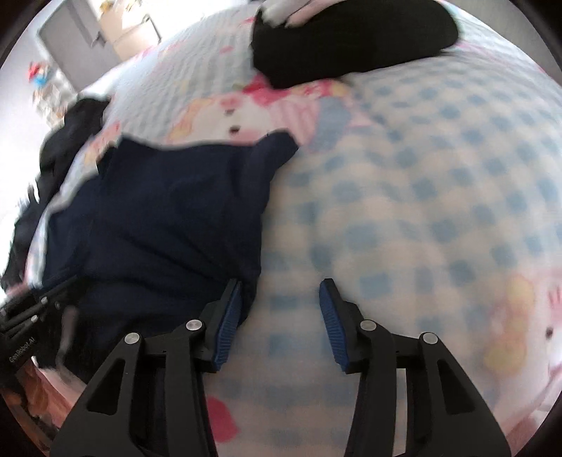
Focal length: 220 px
Is the spot at pixel (x=233, y=161) less than 20 cm from the camera? True or false?
true

For this image, determine the depth of the spot at pixel (x=341, y=372).
8.2 cm

How far is the spot at pixel (x=238, y=321) from where the picture was taken?
10.4 cm

In this picture, how far from the camera is the spot at pixel (x=418, y=240)?
9.6 cm

So which is further, the spot at pixel (x=195, y=206) or the spot at pixel (x=365, y=266)?
the spot at pixel (x=195, y=206)

